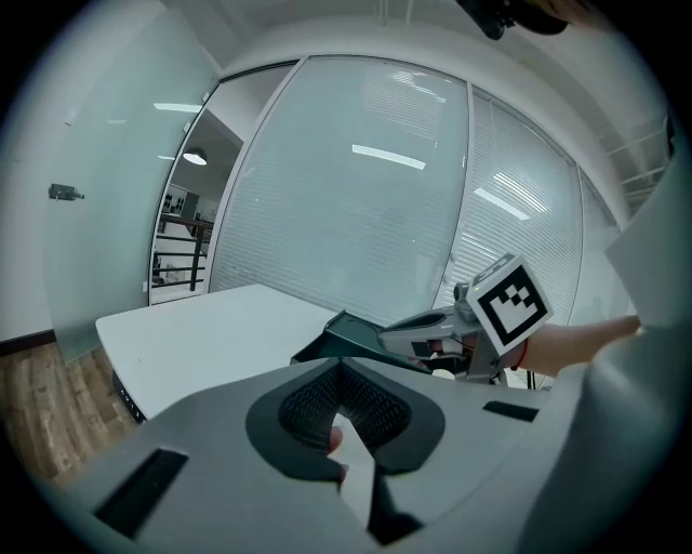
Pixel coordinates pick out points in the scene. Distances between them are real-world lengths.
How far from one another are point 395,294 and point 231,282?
2.767 ft

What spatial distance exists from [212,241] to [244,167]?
0.46 meters

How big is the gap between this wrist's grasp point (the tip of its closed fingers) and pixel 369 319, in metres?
0.62

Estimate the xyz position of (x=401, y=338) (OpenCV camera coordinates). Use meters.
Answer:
(0.068, 0.075, 0.185)

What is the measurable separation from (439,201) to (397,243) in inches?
11.09

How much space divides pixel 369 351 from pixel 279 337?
0.23 m

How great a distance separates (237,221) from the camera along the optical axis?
757 millimetres

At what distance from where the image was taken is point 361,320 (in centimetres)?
47.7

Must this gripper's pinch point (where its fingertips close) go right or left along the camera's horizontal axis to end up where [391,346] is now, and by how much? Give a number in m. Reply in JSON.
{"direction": "right", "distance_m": 0.051}

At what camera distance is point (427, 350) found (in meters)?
0.16

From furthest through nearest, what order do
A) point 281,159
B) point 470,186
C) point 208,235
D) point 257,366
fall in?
point 208,235, point 281,159, point 470,186, point 257,366

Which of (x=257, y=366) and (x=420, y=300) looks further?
(x=420, y=300)

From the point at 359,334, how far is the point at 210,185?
464.4cm

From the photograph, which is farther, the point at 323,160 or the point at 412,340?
the point at 323,160

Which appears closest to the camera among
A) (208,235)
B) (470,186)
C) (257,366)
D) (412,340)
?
(412,340)

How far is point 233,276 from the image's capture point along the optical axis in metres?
0.78

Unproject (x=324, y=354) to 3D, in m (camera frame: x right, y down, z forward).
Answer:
(-0.051, 0.188, 0.372)

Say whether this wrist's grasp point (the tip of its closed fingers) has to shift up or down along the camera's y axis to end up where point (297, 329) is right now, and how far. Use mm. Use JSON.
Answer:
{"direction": "down", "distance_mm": 104}

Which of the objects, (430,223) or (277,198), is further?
(277,198)

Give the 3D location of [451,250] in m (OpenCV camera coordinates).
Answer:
(0.457, -0.114, 0.631)

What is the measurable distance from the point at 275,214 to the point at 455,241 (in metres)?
0.84

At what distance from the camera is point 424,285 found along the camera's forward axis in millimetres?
667

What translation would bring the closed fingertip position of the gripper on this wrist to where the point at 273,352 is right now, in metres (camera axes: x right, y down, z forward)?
(-0.169, 0.114, 0.216)

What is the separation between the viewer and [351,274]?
2.311 ft

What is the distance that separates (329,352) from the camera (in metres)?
0.37

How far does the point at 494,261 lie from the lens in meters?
0.62

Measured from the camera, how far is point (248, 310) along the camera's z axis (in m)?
0.47
